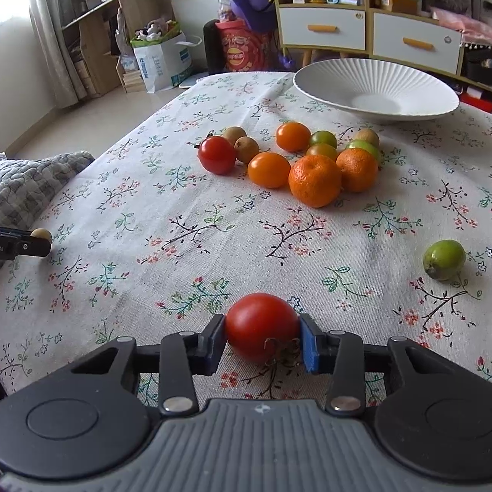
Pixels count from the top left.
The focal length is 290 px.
To grab the orange fruit located at (315, 179) from the side while staying clear of the green fruit located at (445, 256), approach from its right or left side, camera's view?
Answer: left
Splitting the picture with one vertical line so the green fruit located at (445, 256) and the small brown round fruit located at (247, 148) land on different sides, which side gets the green fruit located at (445, 256): left or right?
Answer: right
Would the green fruit located at (445, 256) need a longer hook than the small brown round fruit located at (247, 148) to pull it in to the camera?
Answer: no
